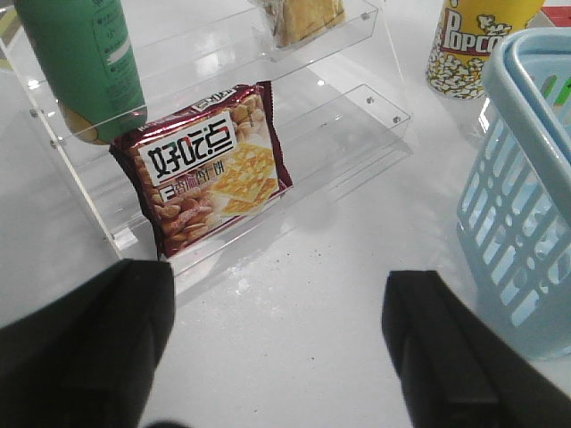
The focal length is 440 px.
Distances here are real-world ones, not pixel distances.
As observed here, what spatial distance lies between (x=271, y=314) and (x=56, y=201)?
0.251 metres

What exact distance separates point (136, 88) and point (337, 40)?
0.222 m

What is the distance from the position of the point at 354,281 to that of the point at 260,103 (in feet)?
0.598

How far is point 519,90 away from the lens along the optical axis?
0.292m

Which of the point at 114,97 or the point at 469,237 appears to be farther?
the point at 469,237

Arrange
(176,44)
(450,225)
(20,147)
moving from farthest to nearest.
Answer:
1. (176,44)
2. (20,147)
3. (450,225)

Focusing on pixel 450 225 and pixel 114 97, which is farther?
pixel 450 225

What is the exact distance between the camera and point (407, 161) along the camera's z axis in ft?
1.654

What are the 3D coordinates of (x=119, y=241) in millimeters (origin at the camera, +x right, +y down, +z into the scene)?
(-161, 45, 422)

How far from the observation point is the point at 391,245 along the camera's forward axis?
1.415ft

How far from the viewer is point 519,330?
0.348 metres

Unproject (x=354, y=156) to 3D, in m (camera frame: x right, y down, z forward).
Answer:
(0.079, -0.044, 0.507)

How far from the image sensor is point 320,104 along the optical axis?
1.849 ft

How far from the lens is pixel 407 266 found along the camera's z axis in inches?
16.43

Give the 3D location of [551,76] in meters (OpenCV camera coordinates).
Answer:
(0.215, -0.095, 0.357)

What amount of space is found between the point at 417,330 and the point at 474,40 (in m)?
0.506

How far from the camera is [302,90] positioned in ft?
1.906

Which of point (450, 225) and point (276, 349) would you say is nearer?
point (276, 349)

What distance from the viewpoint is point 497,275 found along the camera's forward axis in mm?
372

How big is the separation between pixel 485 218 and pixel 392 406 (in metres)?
0.175

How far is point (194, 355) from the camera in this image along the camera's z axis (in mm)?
358

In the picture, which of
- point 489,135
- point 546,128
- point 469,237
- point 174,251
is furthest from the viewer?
point 469,237

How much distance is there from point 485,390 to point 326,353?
0.308 metres
